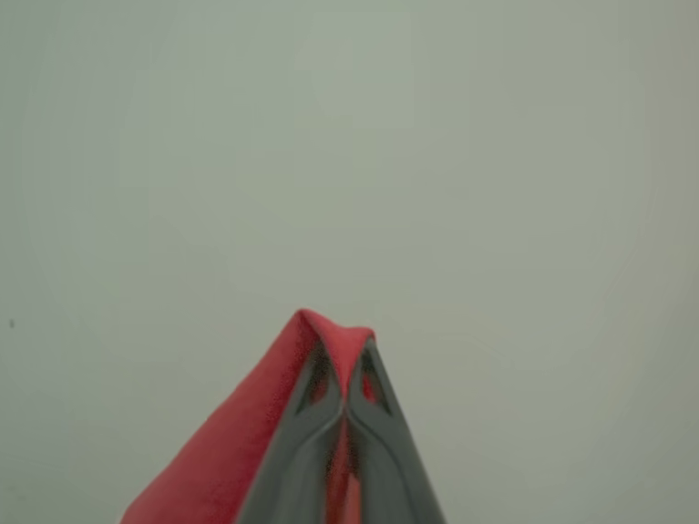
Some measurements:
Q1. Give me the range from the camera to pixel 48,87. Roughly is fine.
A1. 43 centimeters

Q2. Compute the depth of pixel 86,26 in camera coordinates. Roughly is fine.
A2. 43 centimeters

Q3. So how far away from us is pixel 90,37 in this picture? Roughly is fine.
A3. 43 centimeters

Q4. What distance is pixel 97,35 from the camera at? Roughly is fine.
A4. 43 centimeters

